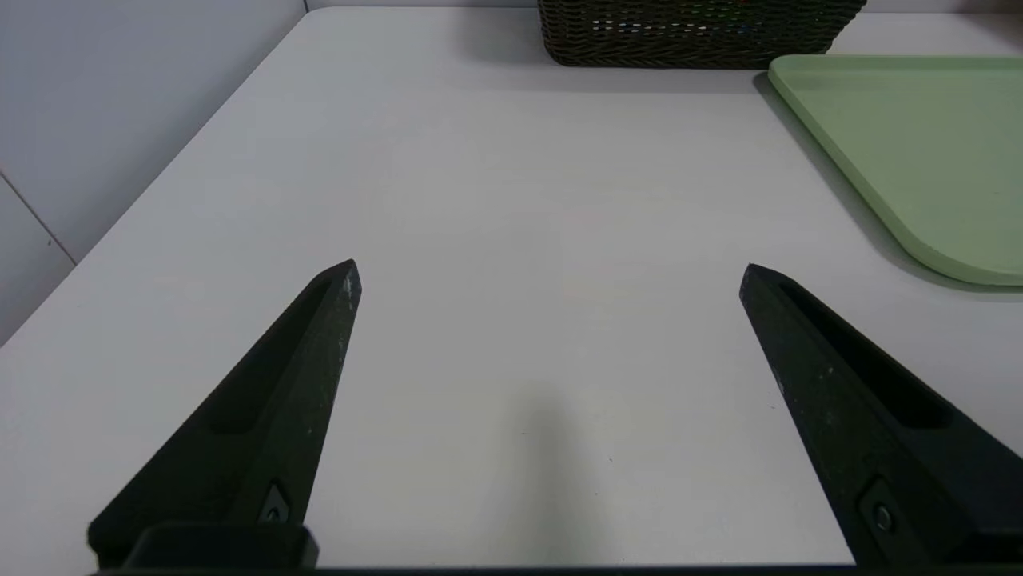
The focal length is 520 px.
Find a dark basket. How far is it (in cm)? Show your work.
Pixel: (602, 33)
Endpoints: (543, 34), (837, 34)
Span in pixels = 837 − 543 = 294 px
Real span ≈ 23.6 cm
Distance = focal length × real span / span in pixels = 520 × 23.6 / 294 = 41.7 cm
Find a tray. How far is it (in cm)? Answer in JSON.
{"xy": [911, 117], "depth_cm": 36.1}
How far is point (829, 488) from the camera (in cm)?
9.0
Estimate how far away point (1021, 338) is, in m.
0.22
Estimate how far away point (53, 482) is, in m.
0.18
